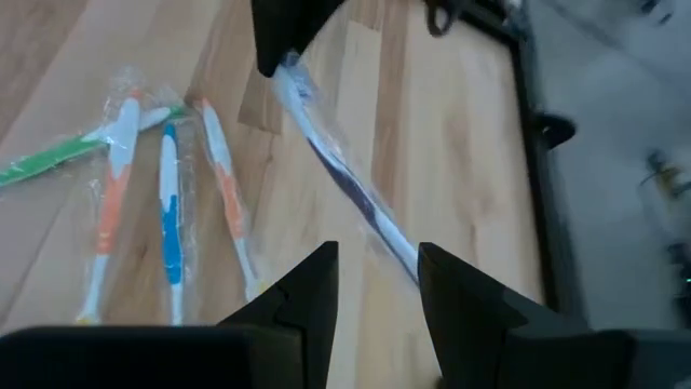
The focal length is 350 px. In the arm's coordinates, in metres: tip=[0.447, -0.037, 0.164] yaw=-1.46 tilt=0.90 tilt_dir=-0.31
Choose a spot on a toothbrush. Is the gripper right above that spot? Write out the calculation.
Toothbrush: at (123, 134)
Spot straight below the gripper: (251, 312)
Error right in the picture ~ -0.106 m
Error up in the picture ~ 0.114 m
Picture right, in the arm's axes = (cos(yaw), sin(yaw)) = (cos(-1.46), sin(-1.46)) = (0.111, -0.994)
Picture up, in the arm's axes = (-sin(yaw), cos(yaw)) = (0.994, 0.111)
Move = error right * picture right + error up * picture up = -0.106 * (0.111, -0.994) + 0.114 * (0.994, 0.111) = (0.102, 0.118) m
Target = tip + move = (0.447, -0.037) + (0.102, 0.118) = (0.549, 0.081) m
Distance to move = sqrt(0.102**2 + 0.118**2) = 0.156 m
Lined up (within 0.02 m)? 0.156 >= 0.02, so no
